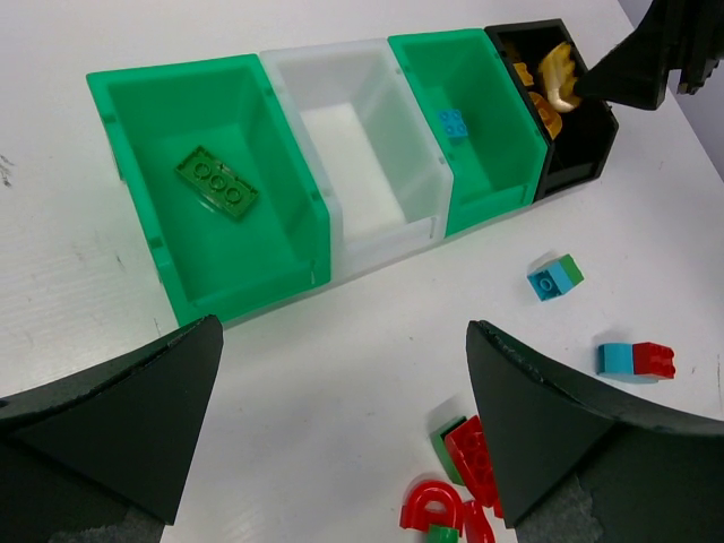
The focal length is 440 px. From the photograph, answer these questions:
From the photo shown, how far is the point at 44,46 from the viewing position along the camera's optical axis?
1.170 ft

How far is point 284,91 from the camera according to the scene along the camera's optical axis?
1.106 ft

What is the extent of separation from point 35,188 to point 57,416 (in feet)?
1.095

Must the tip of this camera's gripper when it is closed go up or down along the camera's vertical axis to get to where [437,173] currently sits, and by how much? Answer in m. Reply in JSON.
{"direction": "up", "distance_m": 0.103}

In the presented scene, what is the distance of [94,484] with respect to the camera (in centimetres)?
8.0

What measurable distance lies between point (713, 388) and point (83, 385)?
668 millimetres

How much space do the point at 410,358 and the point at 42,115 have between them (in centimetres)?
35.9

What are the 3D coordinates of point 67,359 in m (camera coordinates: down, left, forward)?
(0.059, 0.205, 0.306)

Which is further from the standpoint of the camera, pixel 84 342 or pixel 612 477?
pixel 84 342

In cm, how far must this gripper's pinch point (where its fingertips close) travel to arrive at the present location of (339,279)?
24.7

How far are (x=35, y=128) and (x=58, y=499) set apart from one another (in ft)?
1.202

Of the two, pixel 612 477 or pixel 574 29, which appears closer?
pixel 612 477

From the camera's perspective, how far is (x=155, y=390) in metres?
0.103

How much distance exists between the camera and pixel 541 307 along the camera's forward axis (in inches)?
18.52

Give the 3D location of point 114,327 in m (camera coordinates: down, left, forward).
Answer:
(0.039, 0.180, 0.322)

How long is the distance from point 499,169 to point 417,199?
0.395 feet

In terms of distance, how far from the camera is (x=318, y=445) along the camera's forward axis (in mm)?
351

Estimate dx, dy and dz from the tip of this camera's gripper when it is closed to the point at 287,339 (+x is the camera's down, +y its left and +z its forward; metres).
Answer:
(0.036, 0.054, 0.216)

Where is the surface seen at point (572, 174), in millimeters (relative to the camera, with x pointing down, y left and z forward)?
(-111, -237, 491)

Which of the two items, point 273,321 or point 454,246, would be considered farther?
point 454,246

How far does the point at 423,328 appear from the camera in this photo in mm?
413

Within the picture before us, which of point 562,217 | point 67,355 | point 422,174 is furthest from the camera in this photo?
point 562,217

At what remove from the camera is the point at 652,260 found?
555 millimetres

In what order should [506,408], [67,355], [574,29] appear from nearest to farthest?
[506,408], [67,355], [574,29]

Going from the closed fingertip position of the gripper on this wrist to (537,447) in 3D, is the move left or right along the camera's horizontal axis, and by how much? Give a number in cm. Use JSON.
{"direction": "right", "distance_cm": 4.3}

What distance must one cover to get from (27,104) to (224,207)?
0.168m

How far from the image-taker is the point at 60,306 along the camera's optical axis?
313 millimetres
